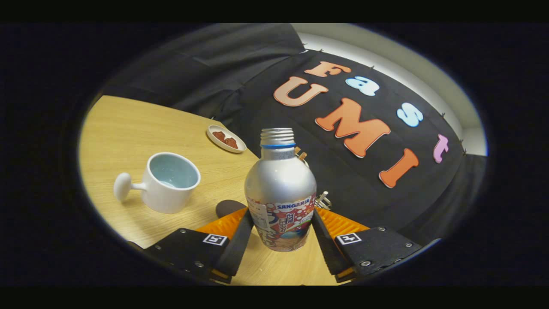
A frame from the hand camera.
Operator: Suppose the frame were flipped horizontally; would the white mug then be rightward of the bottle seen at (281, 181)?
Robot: Yes
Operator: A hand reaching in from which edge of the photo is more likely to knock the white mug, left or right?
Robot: Left
